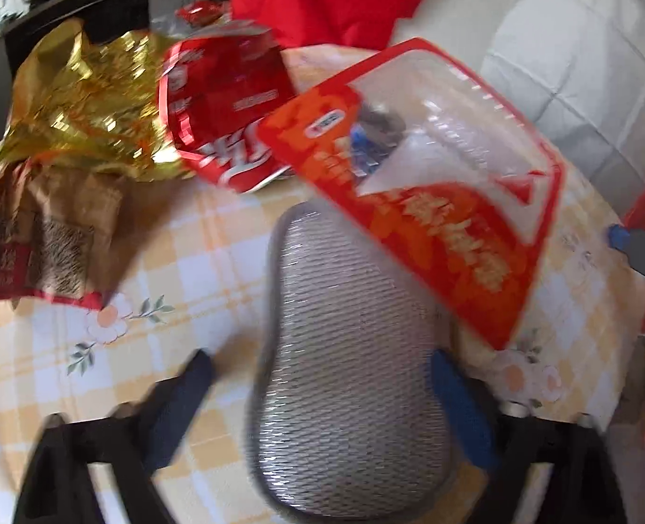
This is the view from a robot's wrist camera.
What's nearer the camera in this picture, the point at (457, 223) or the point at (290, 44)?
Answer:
the point at (457, 223)
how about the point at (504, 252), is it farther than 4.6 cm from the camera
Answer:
Yes
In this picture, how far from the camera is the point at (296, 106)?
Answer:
Close to 10.3 cm.
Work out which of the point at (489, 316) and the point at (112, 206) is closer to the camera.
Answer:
the point at (489, 316)
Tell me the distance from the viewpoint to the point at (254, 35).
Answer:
Somewhere near 12.0 cm.
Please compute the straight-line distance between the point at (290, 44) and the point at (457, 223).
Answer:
About 44.3 cm, straight-line.
